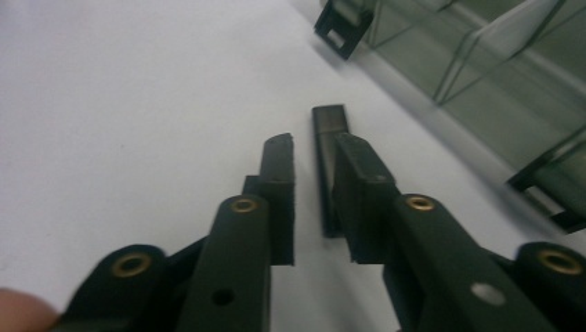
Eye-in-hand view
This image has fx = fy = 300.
For pixel 134,266 versus the small black strip at 328,148, closer to the camera is pixel 134,266.
In this image, the depth of pixel 274,296 is roughly 11.3 centimetres.
From the lens, pixel 401,299 is about 7.0 centimetres away.
The distance separating the small black strip at 328,148 and pixel 557,123 is roughly 7.5 centimetres.
